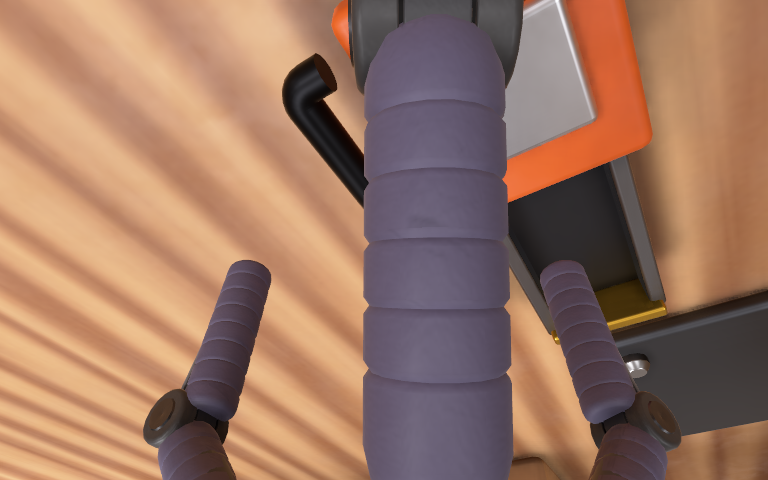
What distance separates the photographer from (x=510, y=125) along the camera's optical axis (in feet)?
0.479

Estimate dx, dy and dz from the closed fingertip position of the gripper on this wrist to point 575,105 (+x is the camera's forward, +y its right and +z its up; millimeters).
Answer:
(10, 52, 30)

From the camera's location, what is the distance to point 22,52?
7.35 inches

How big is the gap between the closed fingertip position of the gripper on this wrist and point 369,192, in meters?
0.088

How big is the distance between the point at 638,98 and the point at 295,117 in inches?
4.20

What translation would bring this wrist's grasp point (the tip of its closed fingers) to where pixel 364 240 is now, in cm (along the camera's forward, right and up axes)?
(12.8, -1.7, -1.1)

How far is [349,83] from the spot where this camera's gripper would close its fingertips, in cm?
8.7

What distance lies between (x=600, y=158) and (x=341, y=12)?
0.098 m

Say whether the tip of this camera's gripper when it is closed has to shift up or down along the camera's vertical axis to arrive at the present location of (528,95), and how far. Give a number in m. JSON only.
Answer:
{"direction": "up", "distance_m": 0.032}

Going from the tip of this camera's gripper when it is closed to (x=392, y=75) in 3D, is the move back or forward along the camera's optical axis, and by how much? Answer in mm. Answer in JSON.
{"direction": "back", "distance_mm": 89}

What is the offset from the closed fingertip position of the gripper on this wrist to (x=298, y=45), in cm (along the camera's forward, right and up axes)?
(5.3, -4.0, 6.6)

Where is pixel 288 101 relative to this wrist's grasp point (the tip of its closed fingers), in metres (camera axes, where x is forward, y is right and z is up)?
(0.007, -0.035, 0.030)

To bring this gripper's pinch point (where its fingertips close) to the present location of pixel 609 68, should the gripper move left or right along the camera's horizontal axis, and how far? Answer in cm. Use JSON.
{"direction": "right", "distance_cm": 6.0}

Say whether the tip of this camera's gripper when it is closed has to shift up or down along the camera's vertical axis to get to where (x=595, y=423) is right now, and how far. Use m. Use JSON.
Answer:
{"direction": "down", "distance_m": 0.058}

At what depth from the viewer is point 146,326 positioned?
0.318 metres

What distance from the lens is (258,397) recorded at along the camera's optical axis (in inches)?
15.29

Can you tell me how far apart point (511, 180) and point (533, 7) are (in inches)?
2.35

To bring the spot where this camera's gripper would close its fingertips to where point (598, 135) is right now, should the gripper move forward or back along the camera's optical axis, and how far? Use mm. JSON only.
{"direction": "forward", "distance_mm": 22}

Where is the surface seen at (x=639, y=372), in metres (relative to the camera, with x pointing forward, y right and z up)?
(0.312, 0.173, -0.090)

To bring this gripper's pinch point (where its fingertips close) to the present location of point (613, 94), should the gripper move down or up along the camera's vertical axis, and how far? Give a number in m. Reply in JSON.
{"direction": "up", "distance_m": 0.034}
